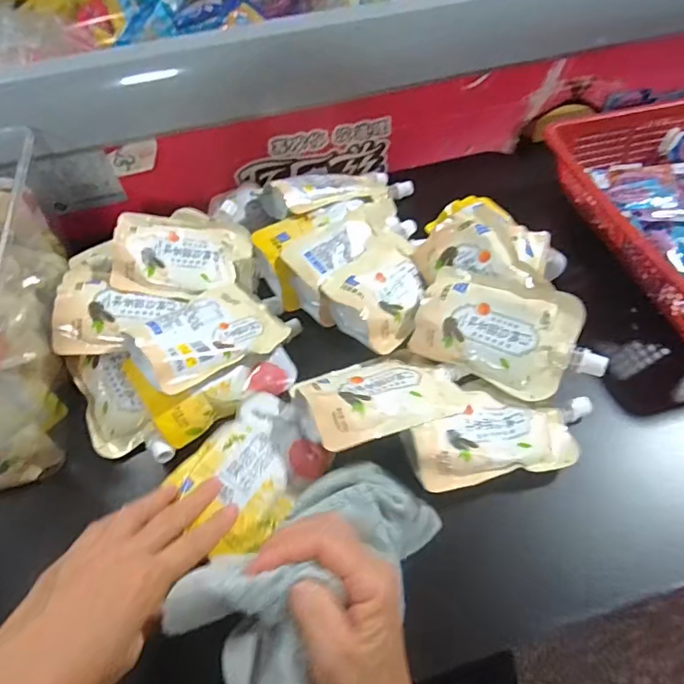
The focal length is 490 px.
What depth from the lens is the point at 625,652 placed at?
892 mm

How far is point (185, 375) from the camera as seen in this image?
38.5 centimetres

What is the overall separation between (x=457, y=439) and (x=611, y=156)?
42.0 cm

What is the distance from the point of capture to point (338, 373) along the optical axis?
0.418 m

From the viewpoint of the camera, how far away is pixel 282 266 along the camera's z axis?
448 millimetres

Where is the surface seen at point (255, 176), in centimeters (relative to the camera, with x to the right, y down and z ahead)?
(-10.0, -19.1, 56.5)

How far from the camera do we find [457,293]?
42.2 centimetres

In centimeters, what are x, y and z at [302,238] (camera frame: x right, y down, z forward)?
(-3.8, -9.8, 46.5)

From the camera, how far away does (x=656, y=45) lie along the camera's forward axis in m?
0.573

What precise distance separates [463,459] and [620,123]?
43.6 cm

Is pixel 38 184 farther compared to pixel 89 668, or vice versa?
pixel 38 184

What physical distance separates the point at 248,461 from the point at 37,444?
0.535 feet

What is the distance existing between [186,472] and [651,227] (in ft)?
1.573

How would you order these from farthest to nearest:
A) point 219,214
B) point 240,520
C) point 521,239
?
point 219,214 > point 521,239 > point 240,520

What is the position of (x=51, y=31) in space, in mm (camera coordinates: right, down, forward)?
(-337, -360, 569)

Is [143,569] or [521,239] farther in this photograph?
[521,239]

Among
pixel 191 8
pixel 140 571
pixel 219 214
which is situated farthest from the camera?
pixel 191 8

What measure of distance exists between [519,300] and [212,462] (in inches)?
10.92

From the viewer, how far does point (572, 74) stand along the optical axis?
1.881 ft

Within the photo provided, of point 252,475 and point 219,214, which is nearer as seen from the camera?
point 252,475

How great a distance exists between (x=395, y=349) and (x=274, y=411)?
0.119m

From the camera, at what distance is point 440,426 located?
0.372 m

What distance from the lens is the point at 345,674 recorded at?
0.245 meters
